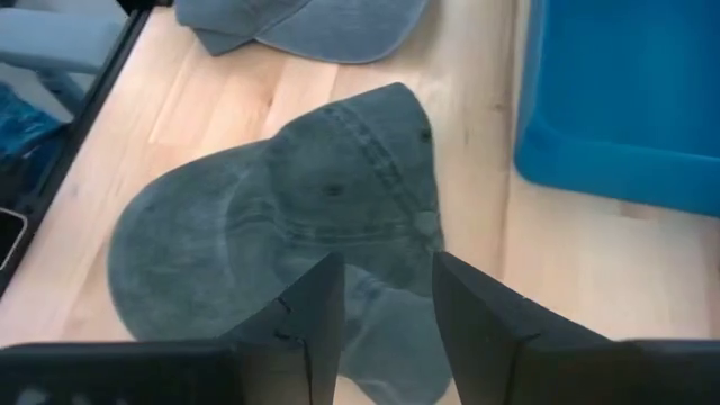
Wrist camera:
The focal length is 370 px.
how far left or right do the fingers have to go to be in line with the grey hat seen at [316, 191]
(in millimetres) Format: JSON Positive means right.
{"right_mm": -37}
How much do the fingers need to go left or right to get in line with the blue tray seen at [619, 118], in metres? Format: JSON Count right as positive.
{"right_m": 0.171}
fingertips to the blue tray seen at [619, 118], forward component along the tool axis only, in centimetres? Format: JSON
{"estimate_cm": 16.5}
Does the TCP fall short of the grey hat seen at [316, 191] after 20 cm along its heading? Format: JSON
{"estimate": false}
